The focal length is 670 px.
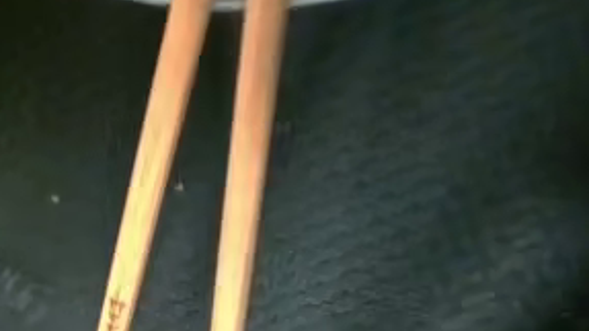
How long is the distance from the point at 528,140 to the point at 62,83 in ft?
0.354

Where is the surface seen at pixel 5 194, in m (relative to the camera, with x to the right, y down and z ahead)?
(-0.077, 0.007, 0.169)

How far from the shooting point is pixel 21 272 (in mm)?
174

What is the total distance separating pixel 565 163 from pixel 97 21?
0.110 metres

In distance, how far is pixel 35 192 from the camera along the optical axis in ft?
0.551

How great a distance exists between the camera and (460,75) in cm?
15.5

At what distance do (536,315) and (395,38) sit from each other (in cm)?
7.2

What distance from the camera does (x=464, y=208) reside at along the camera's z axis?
0.531ft

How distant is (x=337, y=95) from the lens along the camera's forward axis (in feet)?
0.518

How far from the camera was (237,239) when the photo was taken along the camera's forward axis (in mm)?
166

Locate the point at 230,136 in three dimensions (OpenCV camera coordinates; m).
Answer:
(-0.016, -0.007, 0.161)

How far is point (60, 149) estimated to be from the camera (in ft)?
0.540

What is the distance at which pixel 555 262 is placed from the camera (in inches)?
6.43

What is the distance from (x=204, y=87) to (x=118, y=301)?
0.061m

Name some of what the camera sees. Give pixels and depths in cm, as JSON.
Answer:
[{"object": "wooden chopsticks", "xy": [247, 167], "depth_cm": 16.0}]
